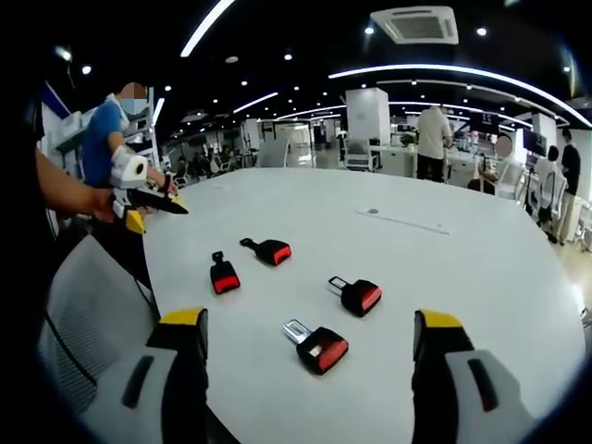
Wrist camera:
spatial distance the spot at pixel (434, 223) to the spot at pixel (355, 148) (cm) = 283.4
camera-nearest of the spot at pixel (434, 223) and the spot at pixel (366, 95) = spot at pixel (434, 223)
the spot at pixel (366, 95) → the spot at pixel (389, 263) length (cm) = 514.7
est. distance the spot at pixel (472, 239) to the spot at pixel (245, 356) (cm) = 56.2
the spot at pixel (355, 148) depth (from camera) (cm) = 295.9
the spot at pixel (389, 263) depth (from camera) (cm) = 35.3
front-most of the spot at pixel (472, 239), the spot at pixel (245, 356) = spot at pixel (245, 356)
